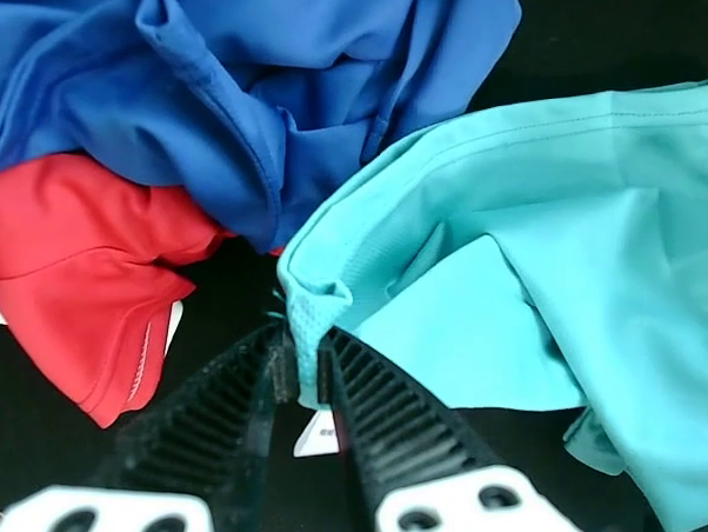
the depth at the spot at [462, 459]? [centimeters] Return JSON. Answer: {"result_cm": 8.5}
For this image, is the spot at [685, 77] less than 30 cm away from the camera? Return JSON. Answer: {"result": true}
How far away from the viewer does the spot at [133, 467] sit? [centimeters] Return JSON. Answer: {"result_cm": 8.2}
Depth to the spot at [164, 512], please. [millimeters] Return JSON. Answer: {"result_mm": 72}
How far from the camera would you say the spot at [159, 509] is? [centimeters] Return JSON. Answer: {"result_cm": 7.2}
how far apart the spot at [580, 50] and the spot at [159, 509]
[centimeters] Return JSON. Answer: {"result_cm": 25.1}
